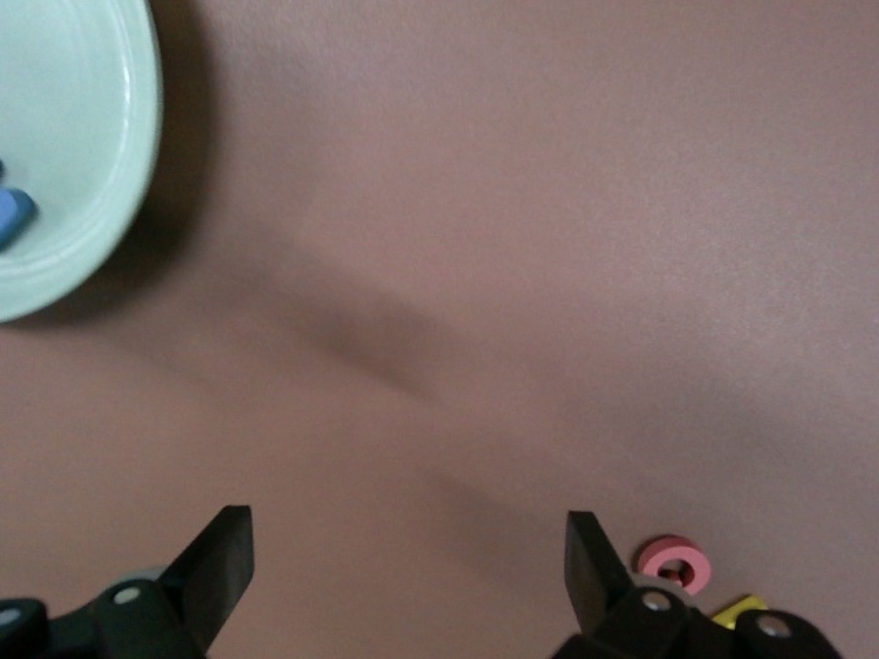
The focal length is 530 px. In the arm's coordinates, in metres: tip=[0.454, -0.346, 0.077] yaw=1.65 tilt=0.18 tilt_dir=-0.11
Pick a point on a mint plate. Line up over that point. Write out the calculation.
Mint plate: pixel (83, 124)
Where the gripper would land: (427, 420)
Gap right in the picture ≈ -0.132 m
Gap up in the picture ≈ 0.132 m
Picture right, in the arm's axes = (cos(yaw), sin(yaw)) = (cos(1.65), sin(1.65)) = (-0.079, 0.997)
Picture up, in the arm's axes = (-sin(yaw), cos(yaw)) = (-0.997, -0.079)
Move = gap right * picture right + gap up * picture up = -0.132 * (-0.079, 0.997) + 0.132 * (-0.997, -0.079) = (-0.121, -0.142) m
Target = tip + move = (0.454, -0.346) + (-0.121, -0.142) = (0.333, -0.488) m
Length of the move = sqrt((-0.121)^2 + (-0.142)^2) = 0.187 m
Lined up already (within 0.02 m)? 0.187 >= 0.02, so no
